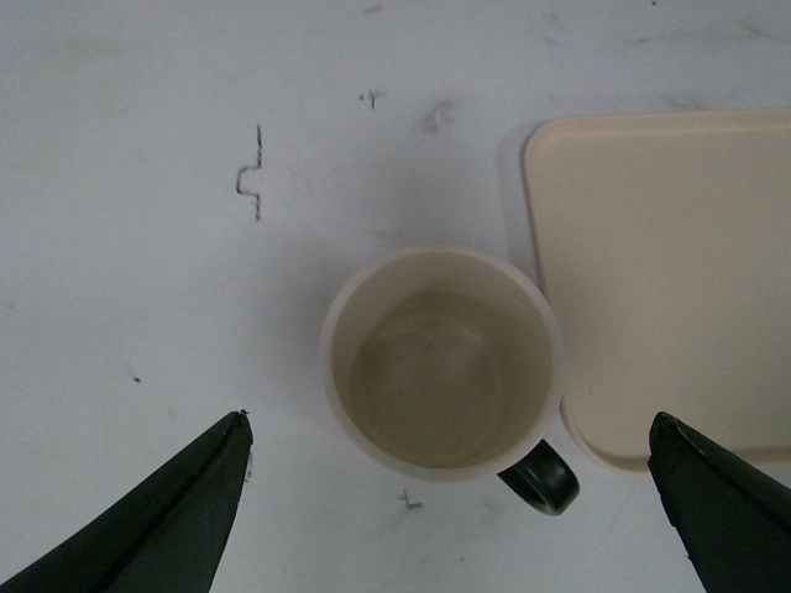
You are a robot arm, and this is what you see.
Gripper frame: the handle at (541, 478)'s up/down offset from the tool axis?
Answer:
8.9 cm down
How much reach is still needed along the approach axis to get level with the handle at (541, 478)?
Answer:
5.8 cm
Is the gap between the fingertips and the mug at (443, 365) smaller than 30 cm?
Answer:
yes
Tell me how far into the scene the beige plate at (660, 210) sits, measured from the camera.
Answer:
31.2 cm
The beige plate at (660, 210), left or right of the fingertips, and how much?
Answer:
16.1 cm right
